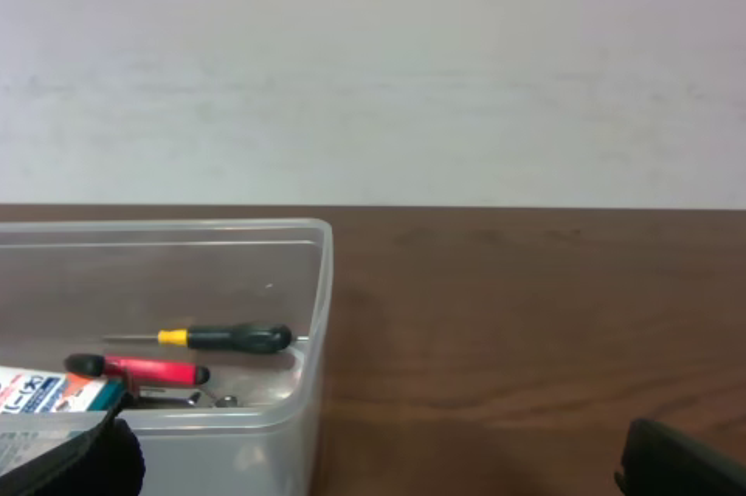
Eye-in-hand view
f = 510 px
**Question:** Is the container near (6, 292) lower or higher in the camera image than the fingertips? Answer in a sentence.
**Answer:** The container near (6, 292) is higher in the camera image.

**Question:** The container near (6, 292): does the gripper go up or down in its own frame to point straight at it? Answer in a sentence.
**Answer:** In the gripper's frame, the vertical direction toward the container near (6, 292) is down.

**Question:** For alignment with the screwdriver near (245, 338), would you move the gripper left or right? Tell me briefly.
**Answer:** Going by the photo, left.

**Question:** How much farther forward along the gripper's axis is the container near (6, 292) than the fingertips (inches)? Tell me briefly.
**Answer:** Still 9.9 inches.

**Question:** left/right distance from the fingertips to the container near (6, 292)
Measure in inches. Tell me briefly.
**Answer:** Roughly 10.6 inches left for the container near (6, 292).

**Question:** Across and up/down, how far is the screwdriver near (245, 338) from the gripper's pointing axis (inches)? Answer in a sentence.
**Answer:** It's 3.9 inches left and 4.9 inches down in the gripper's frame.

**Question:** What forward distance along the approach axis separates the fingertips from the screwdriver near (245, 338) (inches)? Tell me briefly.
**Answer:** 9.7 inches in the pointing direction.

